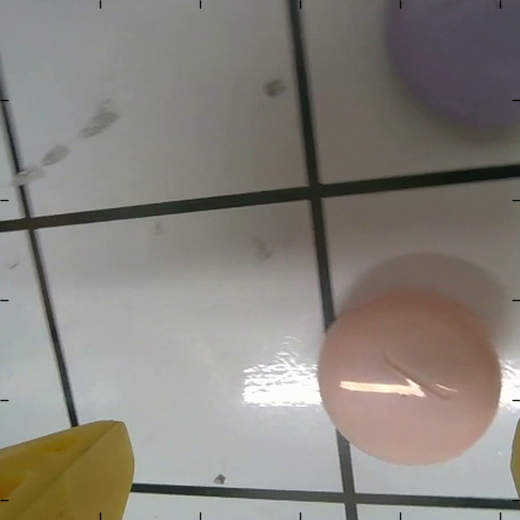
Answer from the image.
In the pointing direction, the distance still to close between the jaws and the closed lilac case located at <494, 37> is forty-nine millimetres.
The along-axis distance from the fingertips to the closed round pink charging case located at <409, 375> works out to thirty-four millimetres.
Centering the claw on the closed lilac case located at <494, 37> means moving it thirty-eight millimetres to the right and sixty-nine millimetres up.
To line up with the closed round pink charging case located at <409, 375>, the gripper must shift right.
